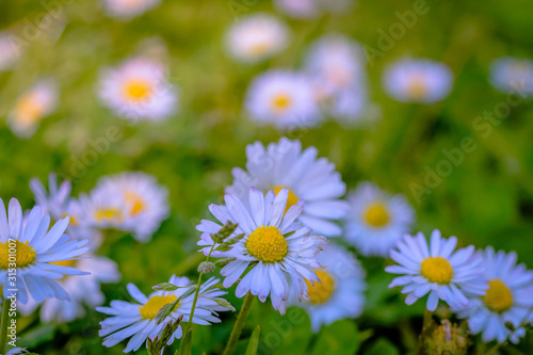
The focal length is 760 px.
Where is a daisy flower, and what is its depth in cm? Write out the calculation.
Position in the image: (149, 308)
Edge pixels: (99, 332), (226, 292)
Size in pixels = sqrt((226 - 99)^2 + (332 - 292)^2) = 133 px
Actual size: about 2.5 cm
Distance from the camera = focal length * actual size / size in pixels = 760 * 2.5 / 133 = 14.3 cm
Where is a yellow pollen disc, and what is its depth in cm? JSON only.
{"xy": [267, 244], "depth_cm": 14.4}
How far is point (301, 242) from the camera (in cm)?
14.6
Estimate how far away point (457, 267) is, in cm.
15.8
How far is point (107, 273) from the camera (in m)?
0.19
